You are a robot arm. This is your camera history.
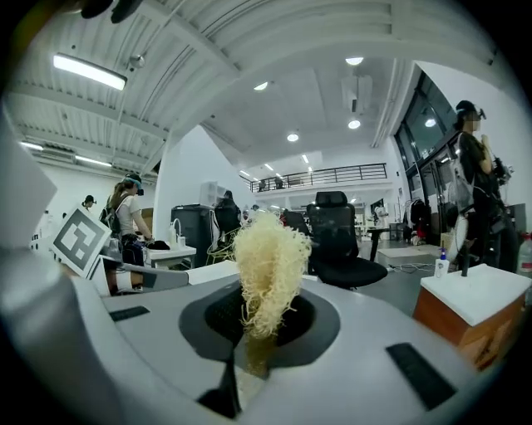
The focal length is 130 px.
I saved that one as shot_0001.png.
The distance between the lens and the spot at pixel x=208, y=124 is 5.1 metres.
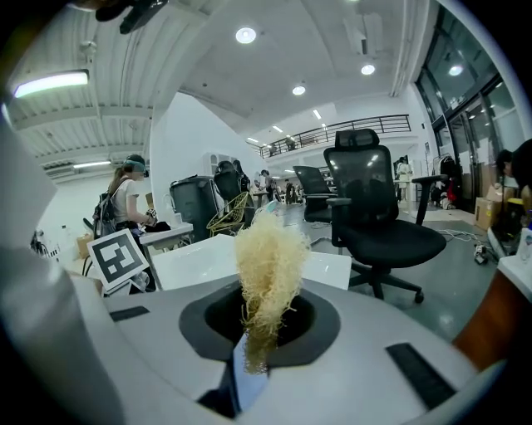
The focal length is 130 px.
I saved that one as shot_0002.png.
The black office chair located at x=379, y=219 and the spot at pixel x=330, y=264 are 0.7 metres apart.
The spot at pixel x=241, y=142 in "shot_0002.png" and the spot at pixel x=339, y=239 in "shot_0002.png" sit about 4.1 metres from each other.
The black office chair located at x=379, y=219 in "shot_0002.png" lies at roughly 0.7 metres from the camera.
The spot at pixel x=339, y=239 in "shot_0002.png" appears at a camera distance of 0.6 metres.
